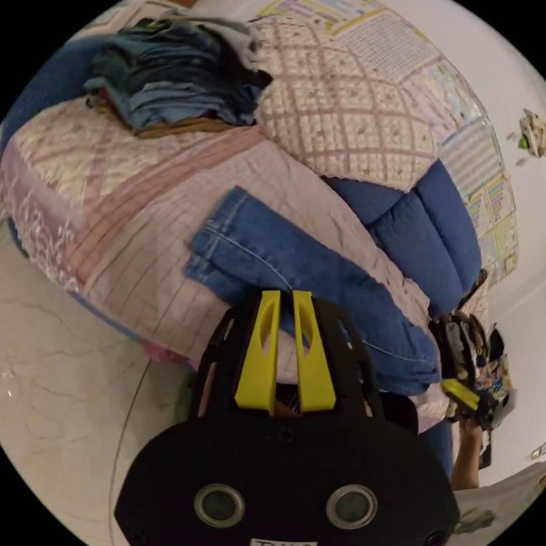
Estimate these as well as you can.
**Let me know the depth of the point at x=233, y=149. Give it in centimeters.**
About 83.9 cm from the camera.

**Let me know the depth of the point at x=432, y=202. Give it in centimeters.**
About 142.1 cm from the camera.

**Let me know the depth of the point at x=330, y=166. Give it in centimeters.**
About 129.8 cm from the camera.

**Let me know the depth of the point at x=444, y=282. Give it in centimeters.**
About 176.2 cm from the camera.

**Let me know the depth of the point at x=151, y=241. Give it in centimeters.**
About 37.7 cm from the camera.

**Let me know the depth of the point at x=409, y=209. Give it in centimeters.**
About 147.0 cm from the camera.

